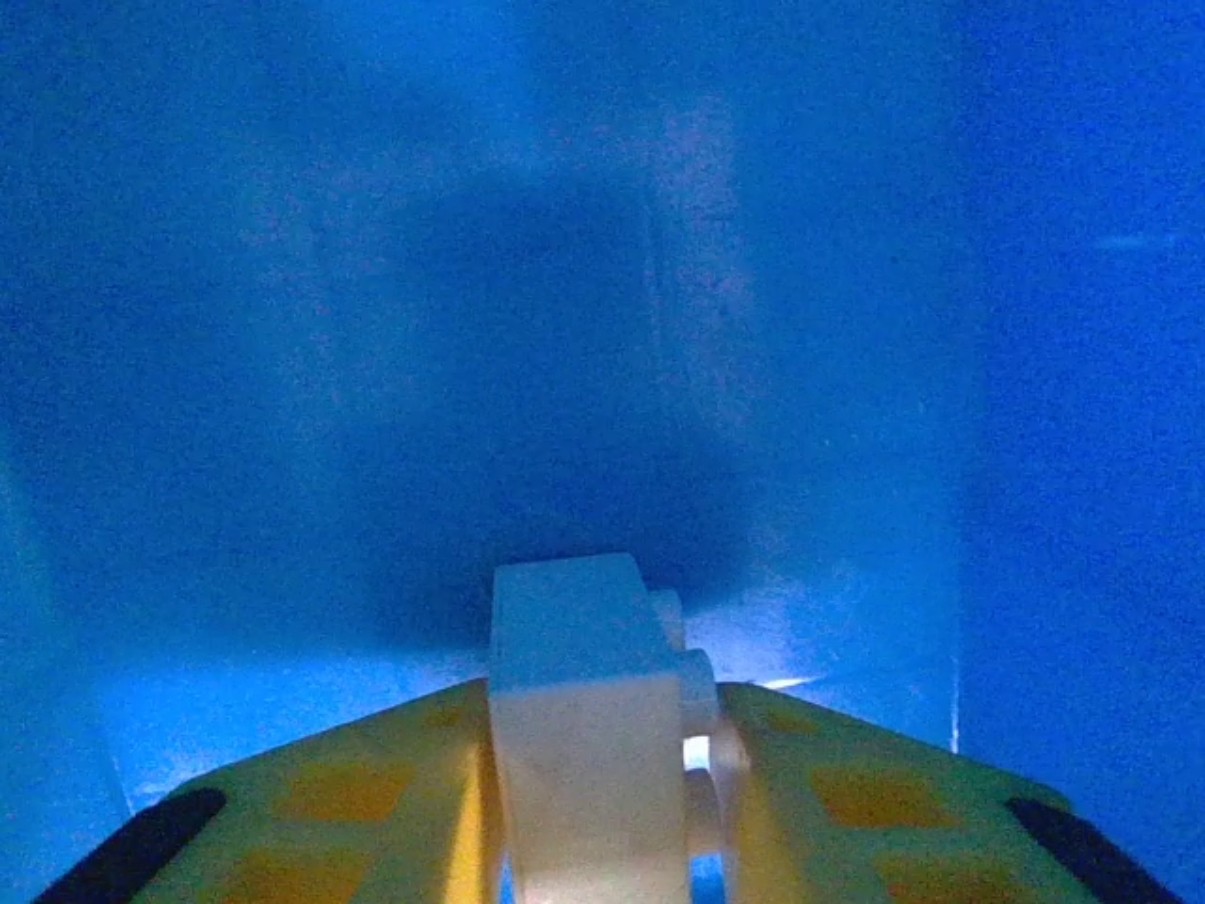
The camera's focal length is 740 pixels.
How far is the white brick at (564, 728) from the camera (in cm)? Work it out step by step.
Physical span ≈ 1.9 cm
Edge pixels: (492, 728), (682, 728)
Span in pixels = 682 - 492 = 190 px
Distance from the camera = focal length × physical span / span in pixels = 740 × 1.9 / 190 = 7.4 cm
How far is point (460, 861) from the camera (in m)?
0.064
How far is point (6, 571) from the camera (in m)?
0.090
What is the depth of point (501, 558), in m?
0.101
